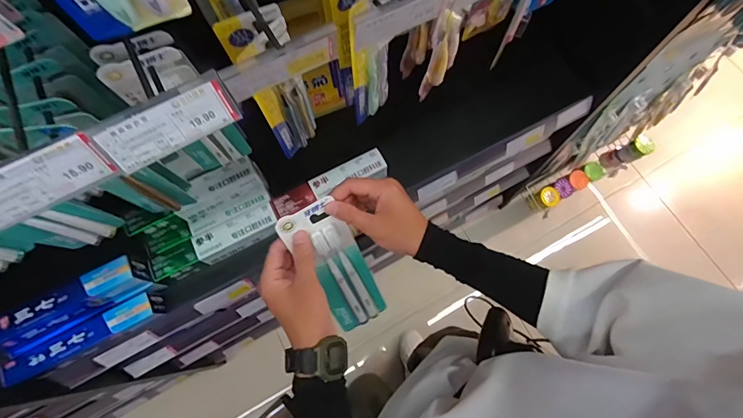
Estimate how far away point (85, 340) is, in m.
0.631
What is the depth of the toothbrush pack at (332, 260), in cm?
48.8
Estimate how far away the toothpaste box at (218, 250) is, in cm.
72.2
